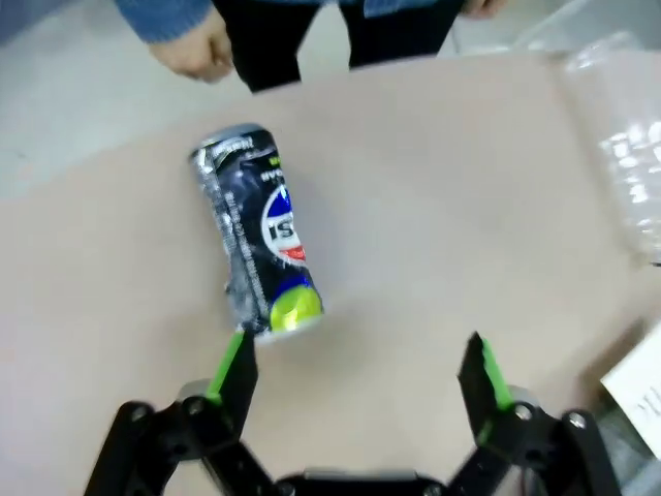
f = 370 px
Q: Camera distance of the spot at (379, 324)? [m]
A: 0.25 meters
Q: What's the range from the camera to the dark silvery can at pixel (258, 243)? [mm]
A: 193 millimeters
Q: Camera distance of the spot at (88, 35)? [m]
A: 1.02 meters
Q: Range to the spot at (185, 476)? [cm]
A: 22 centimeters
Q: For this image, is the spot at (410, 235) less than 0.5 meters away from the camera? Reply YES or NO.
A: YES
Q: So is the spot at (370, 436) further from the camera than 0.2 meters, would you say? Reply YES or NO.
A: YES
